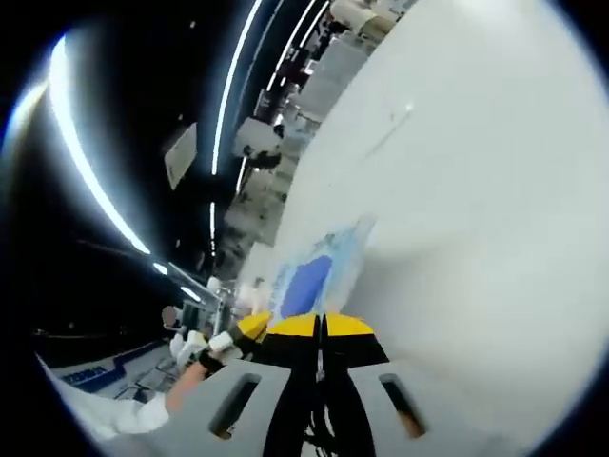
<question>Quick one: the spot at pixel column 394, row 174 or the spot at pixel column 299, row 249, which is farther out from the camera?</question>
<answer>spot at pixel column 299, row 249</answer>
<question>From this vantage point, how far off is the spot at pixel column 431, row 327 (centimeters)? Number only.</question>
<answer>11.6</answer>
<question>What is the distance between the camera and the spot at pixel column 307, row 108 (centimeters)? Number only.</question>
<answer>105.1</answer>
